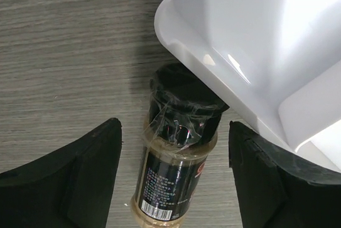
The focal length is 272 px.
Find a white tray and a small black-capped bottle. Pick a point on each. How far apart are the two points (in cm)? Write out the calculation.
White tray: pixel (190, 39), depth ≈ 11.2 cm
Small black-capped bottle: pixel (179, 155), depth ≈ 13.1 cm
Difference across the image ≈ 5.2 cm
Depth difference = 13.1 − 11.2 = 1.9 cm
Distance = √(difference across the image² + depth difference²) = √(5.2² + 1.9²) = 5.5 cm
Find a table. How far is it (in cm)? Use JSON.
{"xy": [8, 32], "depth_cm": 14.8}
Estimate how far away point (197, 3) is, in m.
0.13
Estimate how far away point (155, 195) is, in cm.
15.2
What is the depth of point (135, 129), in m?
0.18
